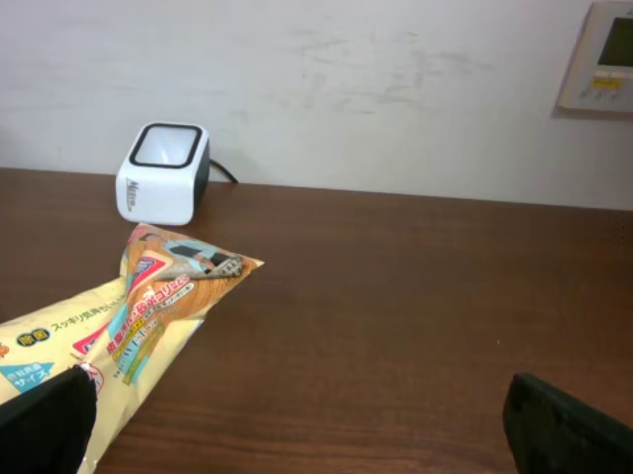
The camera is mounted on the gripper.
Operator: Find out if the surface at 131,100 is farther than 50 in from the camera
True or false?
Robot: False
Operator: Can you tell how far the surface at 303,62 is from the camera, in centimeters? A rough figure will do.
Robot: 55 cm
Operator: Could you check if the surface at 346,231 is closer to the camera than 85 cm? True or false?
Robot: True
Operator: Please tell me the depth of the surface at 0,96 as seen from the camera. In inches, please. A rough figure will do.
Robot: 22 in
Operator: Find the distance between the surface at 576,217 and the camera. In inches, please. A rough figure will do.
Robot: 24 in
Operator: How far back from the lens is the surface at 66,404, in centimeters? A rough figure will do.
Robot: 8 cm
